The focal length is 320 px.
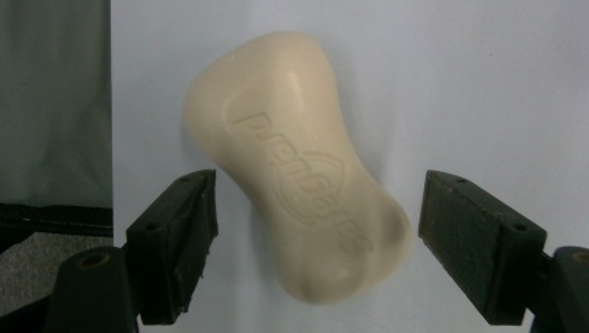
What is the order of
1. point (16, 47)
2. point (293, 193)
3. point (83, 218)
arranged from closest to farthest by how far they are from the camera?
point (293, 193) → point (16, 47) → point (83, 218)

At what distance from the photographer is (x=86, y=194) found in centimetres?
20.2

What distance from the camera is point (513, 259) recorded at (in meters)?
0.07

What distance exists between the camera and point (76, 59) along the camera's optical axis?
16.6cm

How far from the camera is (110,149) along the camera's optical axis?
7.18 inches

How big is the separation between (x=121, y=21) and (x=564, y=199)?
0.636 ft

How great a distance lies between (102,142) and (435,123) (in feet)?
0.57

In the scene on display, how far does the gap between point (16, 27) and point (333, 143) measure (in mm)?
179

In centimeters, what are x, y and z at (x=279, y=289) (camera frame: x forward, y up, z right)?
(14.0, -5.4, -0.7)

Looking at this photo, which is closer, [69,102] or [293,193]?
[293,193]

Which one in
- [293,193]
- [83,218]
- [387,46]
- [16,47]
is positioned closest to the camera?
[293,193]

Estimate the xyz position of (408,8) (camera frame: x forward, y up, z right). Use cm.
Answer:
(11.8, 5.9, 4.3)

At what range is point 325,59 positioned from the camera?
0.10 metres

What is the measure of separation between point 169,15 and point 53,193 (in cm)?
15.5

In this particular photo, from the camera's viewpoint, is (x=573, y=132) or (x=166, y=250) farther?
(x=573, y=132)

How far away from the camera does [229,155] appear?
0.10 metres

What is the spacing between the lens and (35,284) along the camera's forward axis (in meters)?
0.80

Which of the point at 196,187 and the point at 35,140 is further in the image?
the point at 35,140

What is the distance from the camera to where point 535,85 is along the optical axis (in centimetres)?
12.7

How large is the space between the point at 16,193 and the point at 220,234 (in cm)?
15.5

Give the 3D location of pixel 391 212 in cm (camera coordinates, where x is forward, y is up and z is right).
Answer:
(10.7, -1.6, 3.3)

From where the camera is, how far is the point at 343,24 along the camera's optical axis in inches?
4.66

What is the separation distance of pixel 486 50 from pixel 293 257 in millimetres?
107
